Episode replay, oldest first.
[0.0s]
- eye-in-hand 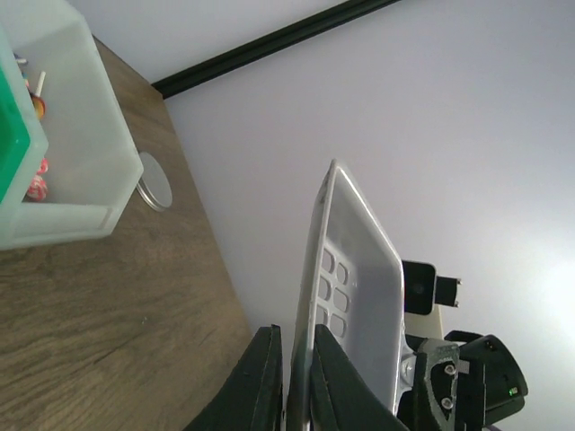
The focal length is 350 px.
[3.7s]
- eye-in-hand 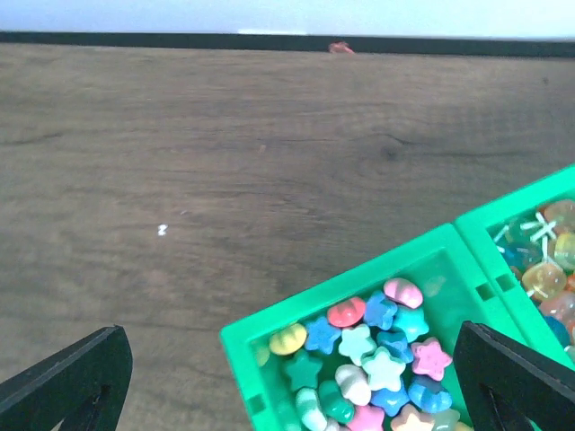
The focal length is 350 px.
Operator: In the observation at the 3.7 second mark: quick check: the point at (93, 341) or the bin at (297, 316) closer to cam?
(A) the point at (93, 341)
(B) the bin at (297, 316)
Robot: A
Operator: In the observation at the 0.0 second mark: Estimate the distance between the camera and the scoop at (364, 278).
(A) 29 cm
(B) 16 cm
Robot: B
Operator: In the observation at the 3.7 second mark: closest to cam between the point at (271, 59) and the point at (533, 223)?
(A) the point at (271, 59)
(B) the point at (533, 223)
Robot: B
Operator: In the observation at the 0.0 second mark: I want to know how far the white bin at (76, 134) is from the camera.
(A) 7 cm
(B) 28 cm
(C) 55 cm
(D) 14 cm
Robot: B
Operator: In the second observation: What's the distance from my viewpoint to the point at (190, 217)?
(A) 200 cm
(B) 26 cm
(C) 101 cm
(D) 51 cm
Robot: B
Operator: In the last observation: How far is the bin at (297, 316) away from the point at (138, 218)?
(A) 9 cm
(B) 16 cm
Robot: B
